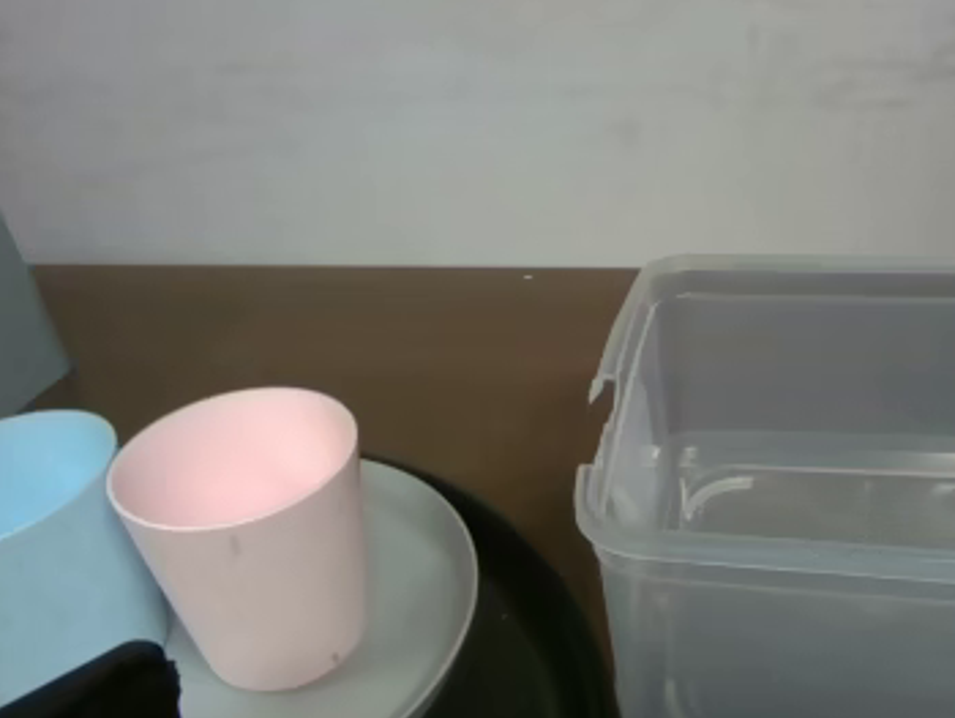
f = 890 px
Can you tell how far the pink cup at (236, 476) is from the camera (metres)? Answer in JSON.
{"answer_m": 0.285}
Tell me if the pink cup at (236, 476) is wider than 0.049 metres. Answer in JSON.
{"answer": true}
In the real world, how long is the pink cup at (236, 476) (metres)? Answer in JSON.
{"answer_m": 0.096}
